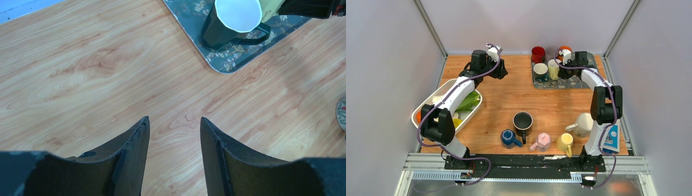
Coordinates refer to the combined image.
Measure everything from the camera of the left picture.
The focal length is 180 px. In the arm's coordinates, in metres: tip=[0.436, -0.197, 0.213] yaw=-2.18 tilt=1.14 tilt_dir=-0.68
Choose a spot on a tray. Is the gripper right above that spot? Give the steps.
Tray: at (221, 61)
Where the gripper would land: (158, 132)
Offset right in the image ≈ 0.134 m
Offset up in the image ≈ 0.158 m
Image right, in the arm's axes = (cos(yaw), sin(yaw)) = (cos(-2.18), sin(-2.18)) = (-0.572, -0.820)
Image up, in the arm's axes = (-sin(yaw), cos(yaw)) = (0.820, -0.572)
Move = offset right × image right + offset up × image up = 0.134 × (-0.572, -0.820) + 0.158 × (0.820, -0.572) = (0.053, -0.200) m
Target = tip + move = (0.436, -0.197) + (0.053, -0.200) = (0.489, -0.397) m
Distance to move = √(0.053² + (-0.200)²) = 0.207 m
Lined up (within 0.02 m)? 0.207 ≥ 0.02, so no
